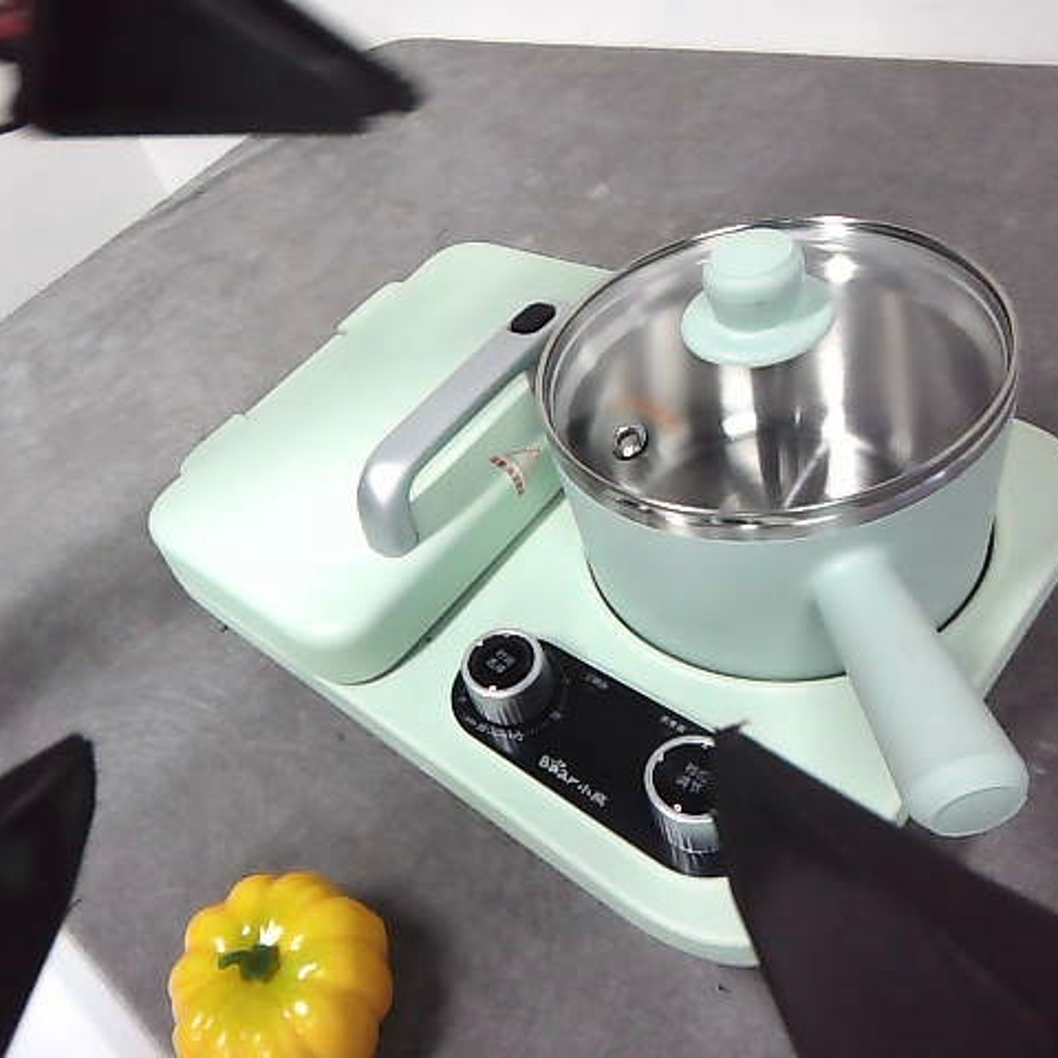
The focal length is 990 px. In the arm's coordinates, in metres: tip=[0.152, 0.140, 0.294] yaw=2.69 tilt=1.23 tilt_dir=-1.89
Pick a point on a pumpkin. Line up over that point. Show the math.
Pumpkin: at (281, 966)
Where the gripper would land: below the image
Gap right in the image ≈ -0.125 m
Gap up in the image ≈ 0.087 m
Image right, in the arm's axes = (cos(yaw), sin(yaw)) = (cos(2.69), sin(2.69)) = (-0.900, 0.436)
Image up, in the arm's axes = (-sin(yaw), cos(yaw)) = (-0.436, -0.900)
Move = gap right × image right + gap up × image up = -0.125 × (-0.900, 0.436) + 0.087 × (-0.436, -0.900) = (0.075, -0.133) m
Target = tip + move = (0.152, 0.140) + (0.075, -0.133) = (0.227, 0.007) m
Distance to move = √(0.075² + (-0.133)²) = 0.153 m
Lined up before moving (within 0.02 m)? 0.153 ≥ 0.02, so no
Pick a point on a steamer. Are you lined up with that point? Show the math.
Steamer: at (783, 563)
Where the gripper would land: below the image
Gap right in the image ≈ 0.075 m
Gap up in the image ≈ 0.153 m
Image right, in the arm's axes = (cos(yaw), sin(yaw)) = (cos(2.69), sin(2.69)) = (-0.900, 0.436)
Image up, in the arm's axes = (-sin(yaw), cos(yaw)) = (-0.436, -0.900)
Move = gap right × image right + gap up × image up = 0.075 × (-0.900, 0.436) + 0.153 × (-0.436, -0.900) = (-0.134, -0.105) m
Target = tip + move = (0.152, 0.140) + (-0.134, -0.105) = (0.018, 0.035) m
Distance to move = √((-0.134)² + (-0.105)²) = 0.170 m
Lined up (within 0.02 m)? 0.170 ≥ 0.02, so no
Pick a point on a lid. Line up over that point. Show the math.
Lid: at (772, 364)
Where the gripper would land: below the image
Gap right in the image ≈ 0.090 m
Gap up in the image ≈ 0.213 m
Image right, in the arm's axes = (cos(yaw), sin(yaw)) = (cos(2.69), sin(2.69)) = (-0.900, 0.436)
Image up, in the arm's axes = (-sin(yaw), cos(yaw)) = (-0.436, -0.900)
Move = gap right × image right + gap up × image up = 0.090 × (-0.900, 0.436) + 0.213 × (-0.436, -0.900) = (-0.174, -0.152) m
Target = tip + move = (0.152, 0.140) + (-0.174, -0.152) = (-0.022, -0.012) m
Distance to move = √((-0.174)² + (-0.152)²) = 0.231 m
Lined up before moving (within 0.02 m)? 0.231 ≥ 0.02, so no
